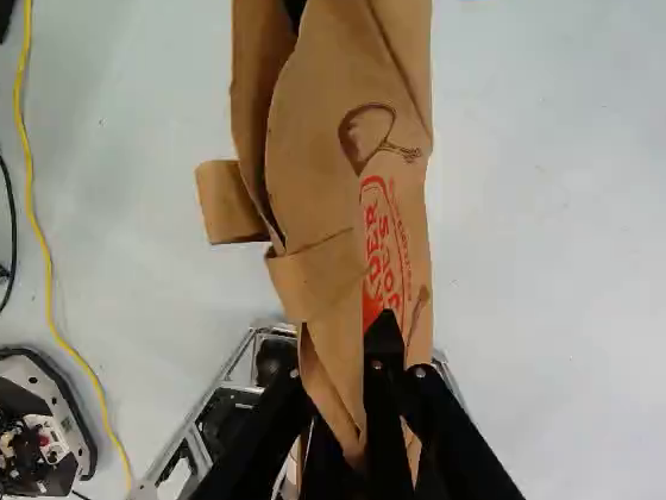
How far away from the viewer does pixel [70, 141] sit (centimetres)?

About 78.6 centimetres

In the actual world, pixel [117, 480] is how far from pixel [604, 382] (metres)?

About 1.782 metres

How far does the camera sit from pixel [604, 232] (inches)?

About 27.9 inches

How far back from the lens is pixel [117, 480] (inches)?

About 43.5 inches

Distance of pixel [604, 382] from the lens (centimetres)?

About 82.5 centimetres

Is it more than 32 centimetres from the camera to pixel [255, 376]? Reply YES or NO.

YES

